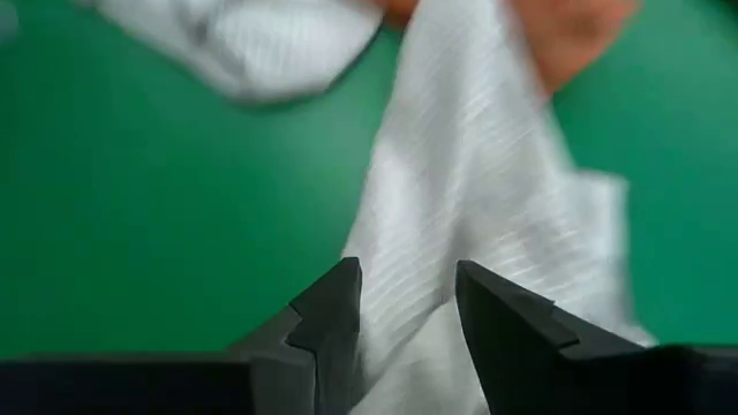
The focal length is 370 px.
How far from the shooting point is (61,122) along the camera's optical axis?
27.1cm

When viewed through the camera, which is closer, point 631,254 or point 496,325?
point 496,325

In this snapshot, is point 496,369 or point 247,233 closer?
point 496,369

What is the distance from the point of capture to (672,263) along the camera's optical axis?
240mm

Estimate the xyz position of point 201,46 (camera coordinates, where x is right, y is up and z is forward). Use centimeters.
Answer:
(-12.6, 11.5, 26.7)

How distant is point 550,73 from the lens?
9.34 inches

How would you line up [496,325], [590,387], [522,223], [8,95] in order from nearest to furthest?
[590,387], [496,325], [522,223], [8,95]

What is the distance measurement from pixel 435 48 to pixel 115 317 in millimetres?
269

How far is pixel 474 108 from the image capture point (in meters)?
0.226

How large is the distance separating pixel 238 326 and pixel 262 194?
87 millimetres

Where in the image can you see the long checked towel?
(473,197)

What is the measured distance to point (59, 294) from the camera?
24.0cm

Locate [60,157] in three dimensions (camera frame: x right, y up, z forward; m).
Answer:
(-0.227, 0.035, 0.265)

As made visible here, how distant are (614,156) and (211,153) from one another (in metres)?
0.284

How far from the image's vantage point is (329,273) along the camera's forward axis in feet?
0.303

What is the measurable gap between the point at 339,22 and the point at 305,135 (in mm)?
93

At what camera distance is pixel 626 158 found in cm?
25.9

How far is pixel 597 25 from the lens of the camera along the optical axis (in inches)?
9.38
